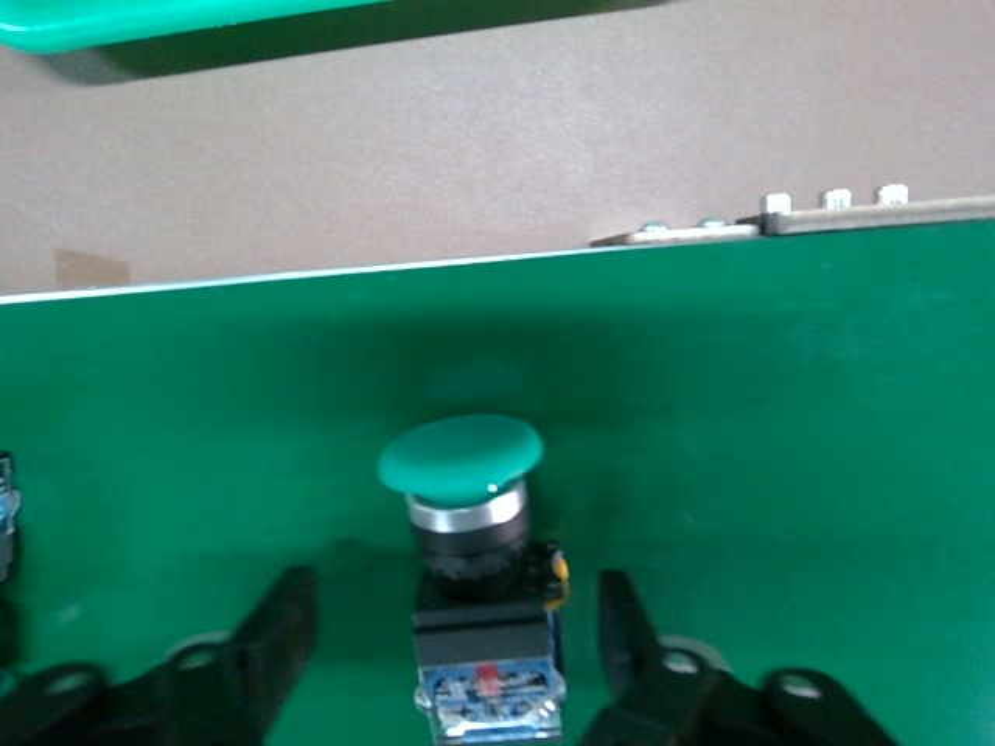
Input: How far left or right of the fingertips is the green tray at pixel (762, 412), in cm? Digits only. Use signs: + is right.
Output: +7.8
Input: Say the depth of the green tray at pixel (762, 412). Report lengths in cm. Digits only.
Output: 15.3
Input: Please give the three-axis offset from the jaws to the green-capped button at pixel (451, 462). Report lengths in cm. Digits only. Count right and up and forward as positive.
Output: [-0.1, +4.1, -1.7]
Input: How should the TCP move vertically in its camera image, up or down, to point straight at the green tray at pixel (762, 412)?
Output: up
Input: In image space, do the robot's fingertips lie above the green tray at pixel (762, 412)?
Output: no
